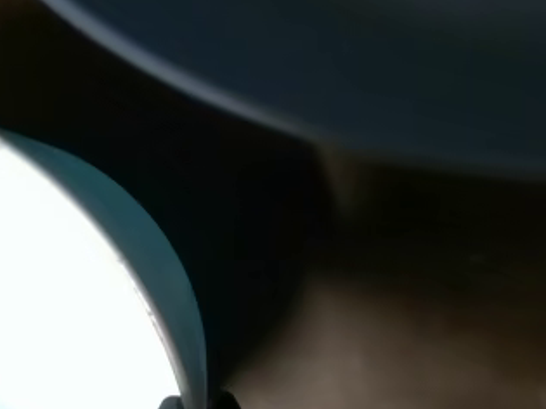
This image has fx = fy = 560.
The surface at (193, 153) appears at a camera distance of 0.124 m.
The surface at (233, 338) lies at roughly 0.130 m from the camera.
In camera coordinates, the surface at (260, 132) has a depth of 0.121 m.
